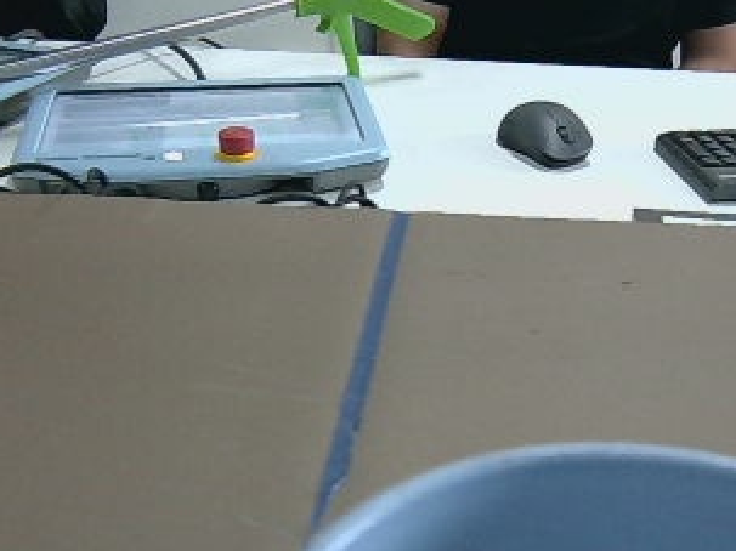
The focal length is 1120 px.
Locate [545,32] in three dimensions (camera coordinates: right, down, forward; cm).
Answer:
(22.8, -31.2, 145.0)

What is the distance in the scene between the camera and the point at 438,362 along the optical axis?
0.498 meters

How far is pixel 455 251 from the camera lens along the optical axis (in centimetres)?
60.4

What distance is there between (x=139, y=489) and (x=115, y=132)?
0.621 meters

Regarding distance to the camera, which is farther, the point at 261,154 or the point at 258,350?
the point at 261,154

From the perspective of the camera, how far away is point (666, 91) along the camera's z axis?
3.945 feet

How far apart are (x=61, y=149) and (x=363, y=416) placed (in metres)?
0.569

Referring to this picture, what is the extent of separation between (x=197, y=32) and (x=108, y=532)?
2.605 ft

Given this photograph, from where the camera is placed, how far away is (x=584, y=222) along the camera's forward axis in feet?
2.088

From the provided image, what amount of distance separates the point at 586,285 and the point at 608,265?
0.028m

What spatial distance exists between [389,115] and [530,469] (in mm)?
1001

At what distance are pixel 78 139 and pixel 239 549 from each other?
65.2 cm

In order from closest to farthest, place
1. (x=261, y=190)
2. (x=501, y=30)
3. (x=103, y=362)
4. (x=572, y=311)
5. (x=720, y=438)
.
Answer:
(x=720, y=438), (x=103, y=362), (x=572, y=311), (x=261, y=190), (x=501, y=30)

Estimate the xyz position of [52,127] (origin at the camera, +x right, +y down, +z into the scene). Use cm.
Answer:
(-26.3, -12.3, 99.8)

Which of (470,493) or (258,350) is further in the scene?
(258,350)

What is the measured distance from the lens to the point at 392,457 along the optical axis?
0.433 metres

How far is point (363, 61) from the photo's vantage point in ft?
4.266

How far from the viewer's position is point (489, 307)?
1.791 ft

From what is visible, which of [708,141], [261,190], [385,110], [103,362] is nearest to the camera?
[103,362]

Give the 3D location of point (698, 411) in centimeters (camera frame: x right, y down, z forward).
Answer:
(13.8, 5.7, 45.8)

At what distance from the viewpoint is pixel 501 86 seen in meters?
1.217

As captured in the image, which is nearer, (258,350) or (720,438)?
(720,438)

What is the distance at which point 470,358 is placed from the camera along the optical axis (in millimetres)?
503
